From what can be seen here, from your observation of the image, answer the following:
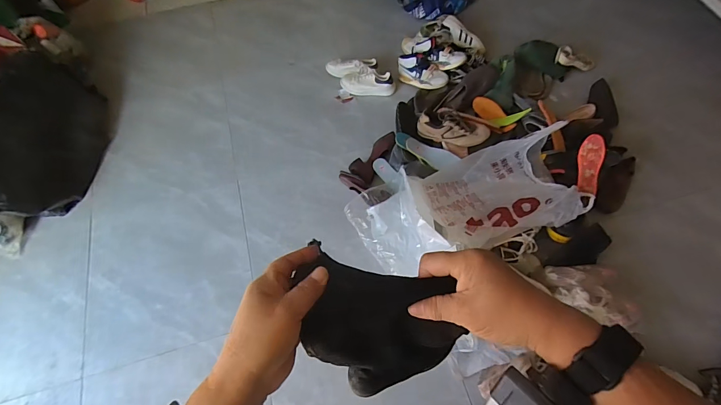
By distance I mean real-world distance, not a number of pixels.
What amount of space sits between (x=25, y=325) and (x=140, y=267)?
0.389 metres

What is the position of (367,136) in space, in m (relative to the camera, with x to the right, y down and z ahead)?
(0.030, -0.269, 1.472)

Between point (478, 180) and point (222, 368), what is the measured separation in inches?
43.15

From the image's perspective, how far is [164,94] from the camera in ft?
5.324

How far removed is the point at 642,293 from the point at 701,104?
2.622 ft

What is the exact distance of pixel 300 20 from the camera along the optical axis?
176.8 centimetres

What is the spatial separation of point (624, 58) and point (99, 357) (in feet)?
7.705

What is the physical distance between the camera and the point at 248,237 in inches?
52.85

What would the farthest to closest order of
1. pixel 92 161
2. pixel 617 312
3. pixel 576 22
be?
pixel 576 22 > pixel 92 161 > pixel 617 312

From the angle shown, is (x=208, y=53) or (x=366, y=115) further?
(x=208, y=53)

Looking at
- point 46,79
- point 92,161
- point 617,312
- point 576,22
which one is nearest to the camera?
point 617,312

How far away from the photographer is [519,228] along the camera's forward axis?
3.715ft

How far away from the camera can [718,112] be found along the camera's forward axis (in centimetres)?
133.4

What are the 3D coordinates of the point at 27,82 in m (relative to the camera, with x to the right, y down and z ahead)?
(-1.093, -0.396, 1.187)

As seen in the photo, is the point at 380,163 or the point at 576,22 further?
the point at 576,22

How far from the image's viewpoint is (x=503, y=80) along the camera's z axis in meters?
1.488

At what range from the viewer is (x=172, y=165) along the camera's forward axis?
4.913 feet

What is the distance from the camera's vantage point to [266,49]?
1.718 metres

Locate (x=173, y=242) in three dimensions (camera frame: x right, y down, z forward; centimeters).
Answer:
(-68.2, 14.4, 131.6)

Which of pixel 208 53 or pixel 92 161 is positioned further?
pixel 208 53

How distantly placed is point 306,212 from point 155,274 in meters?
0.570

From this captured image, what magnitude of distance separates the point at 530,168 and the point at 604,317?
48.8cm

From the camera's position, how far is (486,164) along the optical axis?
48.56 inches
